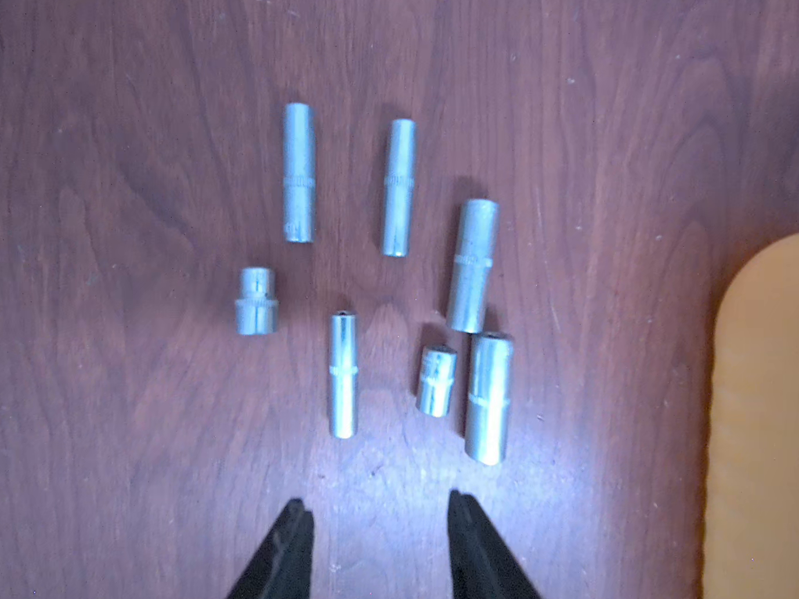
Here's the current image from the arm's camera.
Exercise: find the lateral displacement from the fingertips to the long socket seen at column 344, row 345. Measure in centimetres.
left by 1.7 cm
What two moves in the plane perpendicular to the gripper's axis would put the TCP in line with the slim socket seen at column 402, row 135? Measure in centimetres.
right by 0.6 cm / up by 6.7 cm
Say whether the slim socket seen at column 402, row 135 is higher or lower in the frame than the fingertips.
higher
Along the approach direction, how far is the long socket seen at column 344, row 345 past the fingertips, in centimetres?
6.4 cm
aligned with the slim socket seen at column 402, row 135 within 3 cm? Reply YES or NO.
NO
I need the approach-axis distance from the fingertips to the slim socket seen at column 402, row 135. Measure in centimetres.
9.2 cm
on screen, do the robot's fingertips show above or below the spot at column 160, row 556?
above
